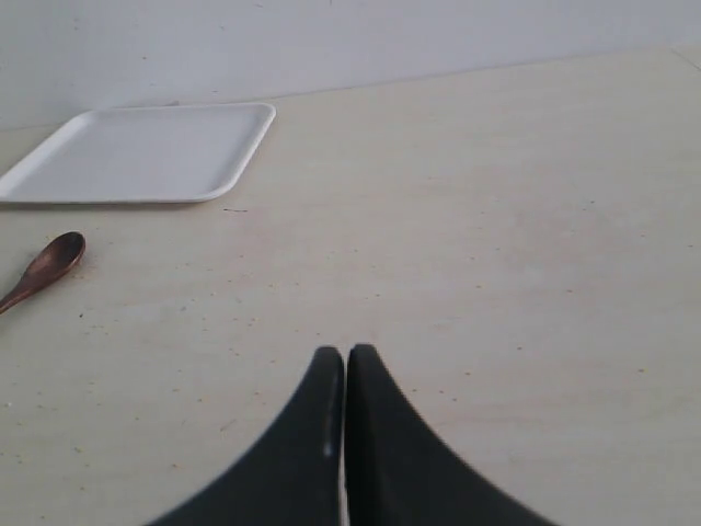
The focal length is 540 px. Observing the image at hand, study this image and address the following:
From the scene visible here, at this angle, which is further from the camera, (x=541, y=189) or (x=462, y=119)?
(x=462, y=119)

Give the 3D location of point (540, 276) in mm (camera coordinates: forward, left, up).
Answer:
(356, -127, -24)

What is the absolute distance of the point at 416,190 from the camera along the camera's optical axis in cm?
45.7

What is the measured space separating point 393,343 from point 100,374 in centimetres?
18.6

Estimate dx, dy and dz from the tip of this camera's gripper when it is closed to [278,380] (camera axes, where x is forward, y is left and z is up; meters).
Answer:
(0.199, 0.042, -0.049)

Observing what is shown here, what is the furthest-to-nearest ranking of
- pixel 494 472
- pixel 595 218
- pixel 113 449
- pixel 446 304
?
pixel 595 218, pixel 446 304, pixel 113 449, pixel 494 472

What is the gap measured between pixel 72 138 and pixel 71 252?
0.250 m

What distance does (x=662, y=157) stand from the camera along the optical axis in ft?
1.465

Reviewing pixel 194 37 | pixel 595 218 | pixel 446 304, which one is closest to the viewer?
pixel 446 304

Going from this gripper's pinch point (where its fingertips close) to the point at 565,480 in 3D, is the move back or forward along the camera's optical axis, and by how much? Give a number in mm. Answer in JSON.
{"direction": "forward", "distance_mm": 132}

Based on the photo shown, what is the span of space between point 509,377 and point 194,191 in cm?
33.0

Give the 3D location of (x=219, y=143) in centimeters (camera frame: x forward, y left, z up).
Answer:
(57.4, 13.6, 10.3)

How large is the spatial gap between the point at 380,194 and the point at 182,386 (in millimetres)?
223

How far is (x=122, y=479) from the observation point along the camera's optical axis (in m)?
0.283

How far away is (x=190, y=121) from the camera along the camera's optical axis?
0.627 metres

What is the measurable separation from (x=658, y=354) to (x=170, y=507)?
0.268 meters

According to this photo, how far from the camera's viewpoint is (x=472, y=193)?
44.2 cm

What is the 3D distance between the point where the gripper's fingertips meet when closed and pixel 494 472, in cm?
17.3

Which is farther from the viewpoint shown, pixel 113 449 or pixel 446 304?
pixel 446 304

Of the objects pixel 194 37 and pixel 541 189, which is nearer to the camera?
pixel 541 189

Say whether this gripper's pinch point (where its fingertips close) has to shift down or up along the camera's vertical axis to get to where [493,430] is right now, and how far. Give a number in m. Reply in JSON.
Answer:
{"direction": "down", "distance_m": 0.063}

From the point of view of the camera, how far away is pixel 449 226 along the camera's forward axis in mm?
412

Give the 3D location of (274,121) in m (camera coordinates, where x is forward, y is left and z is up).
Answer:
(0.602, 0.082, 0.133)

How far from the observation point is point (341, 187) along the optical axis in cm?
47.6

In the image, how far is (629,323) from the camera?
0.317 metres

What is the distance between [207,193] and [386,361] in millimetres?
249

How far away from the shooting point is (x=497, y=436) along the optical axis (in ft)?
0.895
